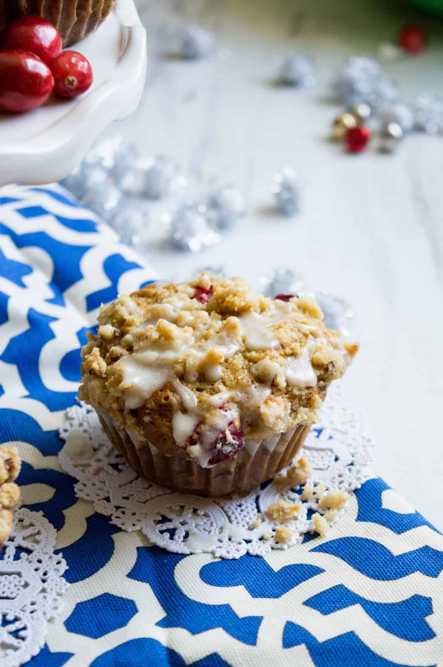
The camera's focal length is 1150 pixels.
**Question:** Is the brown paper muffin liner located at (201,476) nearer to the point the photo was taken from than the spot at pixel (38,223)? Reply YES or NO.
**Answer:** YES

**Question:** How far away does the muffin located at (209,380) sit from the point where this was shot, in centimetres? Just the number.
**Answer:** 35.0

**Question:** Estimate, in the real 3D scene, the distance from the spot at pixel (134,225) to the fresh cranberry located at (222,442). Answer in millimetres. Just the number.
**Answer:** 184

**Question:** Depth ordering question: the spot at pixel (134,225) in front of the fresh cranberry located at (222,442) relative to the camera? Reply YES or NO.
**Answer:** NO

